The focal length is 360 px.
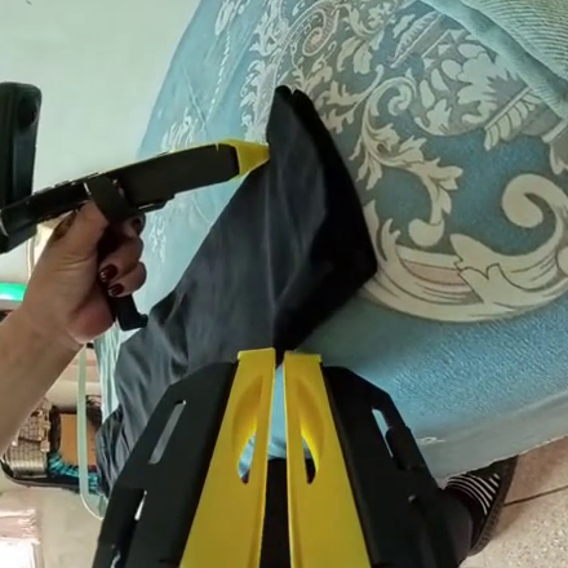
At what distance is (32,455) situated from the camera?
183.1 centimetres

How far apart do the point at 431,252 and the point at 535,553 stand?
25.78 inches

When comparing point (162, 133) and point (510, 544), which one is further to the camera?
point (162, 133)

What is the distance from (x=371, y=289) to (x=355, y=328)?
20 mm

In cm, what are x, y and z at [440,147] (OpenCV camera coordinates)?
(6.3, -5.8, 13.8)

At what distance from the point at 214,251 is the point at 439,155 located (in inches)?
9.21

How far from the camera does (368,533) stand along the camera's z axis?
5.7 cm

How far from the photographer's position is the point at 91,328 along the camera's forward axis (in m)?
0.243

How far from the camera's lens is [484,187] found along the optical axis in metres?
0.118

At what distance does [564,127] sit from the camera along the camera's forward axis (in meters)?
0.093

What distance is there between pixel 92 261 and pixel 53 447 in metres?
2.515

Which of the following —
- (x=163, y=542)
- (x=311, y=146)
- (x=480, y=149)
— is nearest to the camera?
(x=163, y=542)

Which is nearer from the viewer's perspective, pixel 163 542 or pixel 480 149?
pixel 163 542

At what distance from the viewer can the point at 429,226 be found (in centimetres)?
13.6

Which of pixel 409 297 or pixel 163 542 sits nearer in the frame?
pixel 163 542

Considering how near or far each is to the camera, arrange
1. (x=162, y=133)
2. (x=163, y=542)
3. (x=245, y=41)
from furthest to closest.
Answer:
(x=162, y=133) → (x=245, y=41) → (x=163, y=542)

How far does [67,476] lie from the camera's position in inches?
78.80

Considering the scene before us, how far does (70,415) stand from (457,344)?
276.4 cm

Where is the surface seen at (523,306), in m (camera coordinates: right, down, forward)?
(0.083, 0.004, 0.111)

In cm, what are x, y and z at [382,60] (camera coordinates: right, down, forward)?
(5.3, -12.5, 18.0)

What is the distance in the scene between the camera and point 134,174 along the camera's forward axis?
21.3 cm

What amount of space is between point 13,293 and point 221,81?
1382mm

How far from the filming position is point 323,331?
18.3cm
